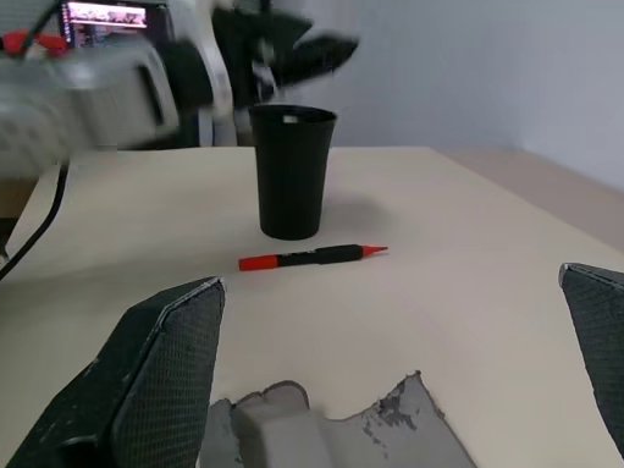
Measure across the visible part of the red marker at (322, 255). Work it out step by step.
Real size ≈ 14.2 cm
Edges: (239, 265), (386, 249)
Size in pixels = √((386 − 239)² + (265 − 249)²) = 148 px
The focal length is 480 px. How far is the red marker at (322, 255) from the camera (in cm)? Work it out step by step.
Depth = focal length × real size / size in pixels = 480 × 14.2 / 148 = 46.1 cm
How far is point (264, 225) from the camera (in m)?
0.48
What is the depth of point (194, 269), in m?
0.41
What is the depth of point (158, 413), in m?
0.07
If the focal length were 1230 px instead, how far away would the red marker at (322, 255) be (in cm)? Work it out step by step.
Depth = focal length × real size / size in pixels = 1230 × 14.2 / 148 = 118.0 cm
